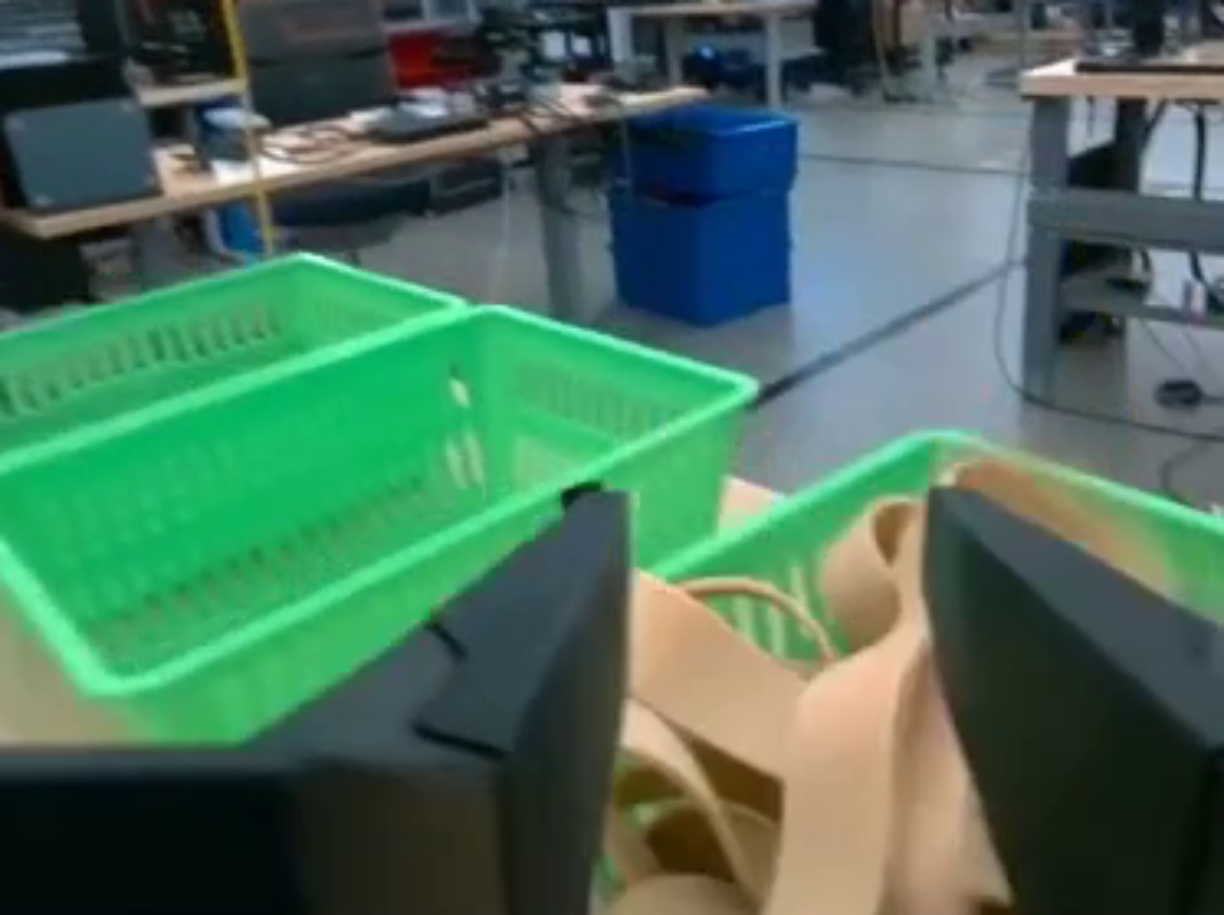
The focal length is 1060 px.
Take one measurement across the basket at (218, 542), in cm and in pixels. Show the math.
True span ≈ 15.4 cm
Edge pixels: (32, 632), (734, 373)
Span in pixels = √((734 - 32)² + (632 - 373)²) = 748 px
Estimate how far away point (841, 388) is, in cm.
266.6
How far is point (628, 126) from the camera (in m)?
3.06
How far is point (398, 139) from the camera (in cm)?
242.0
